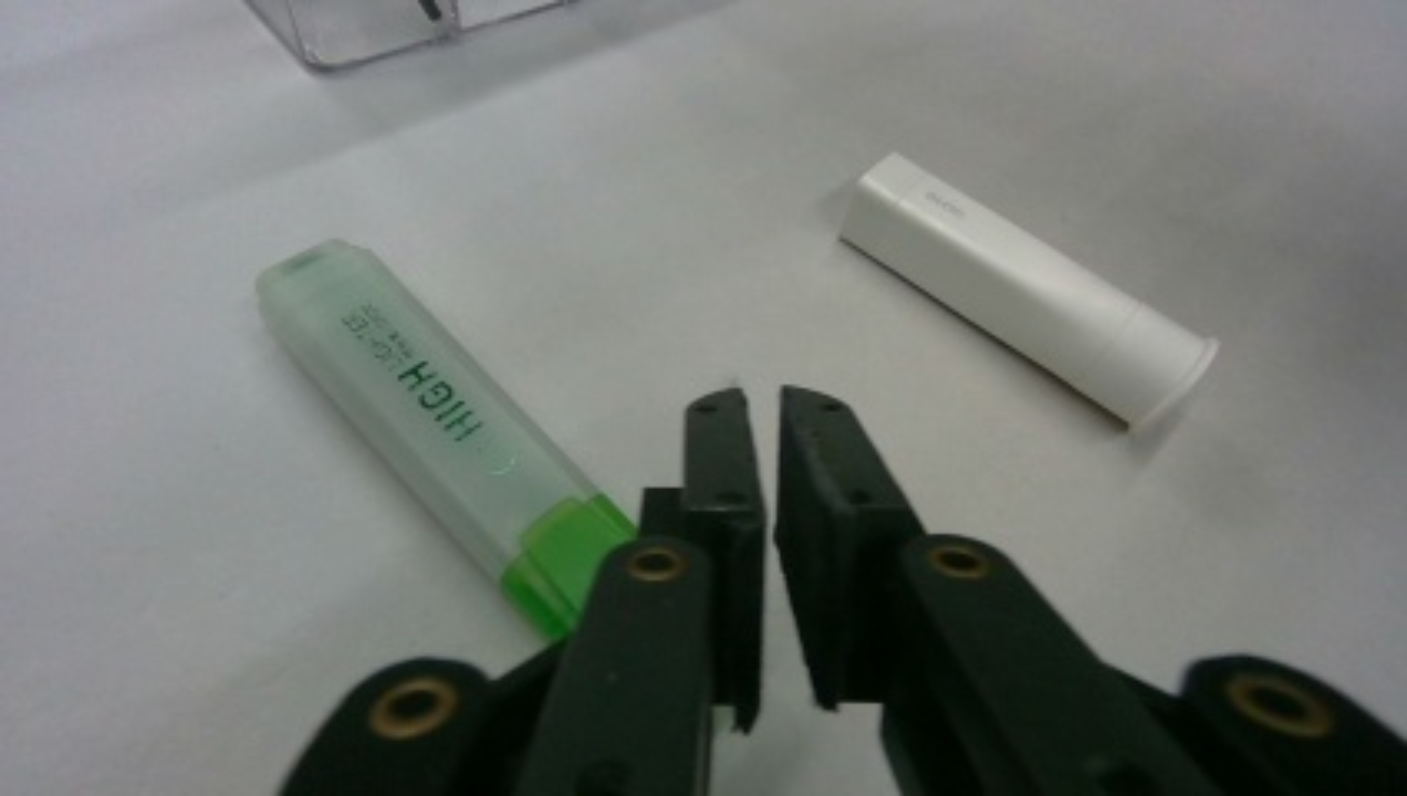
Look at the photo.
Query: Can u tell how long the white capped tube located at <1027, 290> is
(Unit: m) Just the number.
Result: 0.087
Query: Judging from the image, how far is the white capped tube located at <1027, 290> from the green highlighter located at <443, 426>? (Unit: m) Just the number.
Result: 0.131
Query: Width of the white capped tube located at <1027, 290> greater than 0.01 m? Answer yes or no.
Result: yes
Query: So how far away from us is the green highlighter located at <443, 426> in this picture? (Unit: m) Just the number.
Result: 0.130
